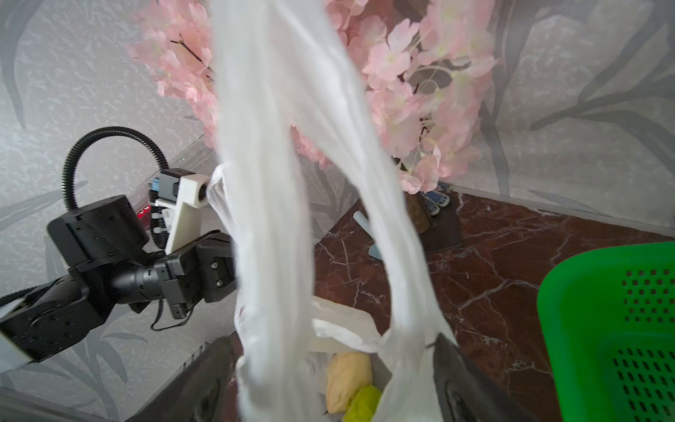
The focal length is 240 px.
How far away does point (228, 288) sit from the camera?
277 mm

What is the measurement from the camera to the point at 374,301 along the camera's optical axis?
1.518ft

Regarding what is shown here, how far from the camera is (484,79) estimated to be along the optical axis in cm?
13.3

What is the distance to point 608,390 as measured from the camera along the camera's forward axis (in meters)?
0.237

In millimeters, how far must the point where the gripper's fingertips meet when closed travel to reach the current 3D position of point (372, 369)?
316

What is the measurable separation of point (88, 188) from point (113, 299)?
380 millimetres

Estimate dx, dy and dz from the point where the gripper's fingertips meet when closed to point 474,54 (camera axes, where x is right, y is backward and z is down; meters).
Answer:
(0.078, -0.033, -0.130)

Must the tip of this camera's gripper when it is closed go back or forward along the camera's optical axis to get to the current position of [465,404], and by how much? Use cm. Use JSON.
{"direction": "back", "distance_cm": 2.3}

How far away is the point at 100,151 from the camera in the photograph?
0.505 metres

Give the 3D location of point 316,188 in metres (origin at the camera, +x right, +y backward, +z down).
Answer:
(-0.041, -0.747, -0.070)

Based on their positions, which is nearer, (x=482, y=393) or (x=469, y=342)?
(x=482, y=393)

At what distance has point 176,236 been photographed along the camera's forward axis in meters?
0.261

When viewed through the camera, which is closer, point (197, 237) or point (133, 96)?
point (197, 237)

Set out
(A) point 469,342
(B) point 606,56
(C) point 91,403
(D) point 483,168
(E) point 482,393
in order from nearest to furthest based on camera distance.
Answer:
(E) point 482,393 < (B) point 606,56 < (A) point 469,342 < (D) point 483,168 < (C) point 91,403

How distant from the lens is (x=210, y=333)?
70.5cm

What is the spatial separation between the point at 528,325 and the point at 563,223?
0.549ft

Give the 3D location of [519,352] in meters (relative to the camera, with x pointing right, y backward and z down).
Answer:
(0.237, -0.296, 0.163)

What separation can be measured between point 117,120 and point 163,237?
402mm

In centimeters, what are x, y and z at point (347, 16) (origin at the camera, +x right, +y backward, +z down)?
(1.7, -21.7, -16.7)

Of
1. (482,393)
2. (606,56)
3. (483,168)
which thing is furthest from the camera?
(483,168)

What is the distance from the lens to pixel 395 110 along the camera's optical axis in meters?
0.168

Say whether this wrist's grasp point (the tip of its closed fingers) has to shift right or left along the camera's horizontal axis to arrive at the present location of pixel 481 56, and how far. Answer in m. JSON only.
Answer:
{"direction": "right", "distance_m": 0.081}

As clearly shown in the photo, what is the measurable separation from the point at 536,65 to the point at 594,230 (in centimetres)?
22.9

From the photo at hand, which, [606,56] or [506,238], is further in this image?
[506,238]

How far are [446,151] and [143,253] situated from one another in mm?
337

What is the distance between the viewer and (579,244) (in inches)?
13.15

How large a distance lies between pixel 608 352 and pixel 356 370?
283 millimetres
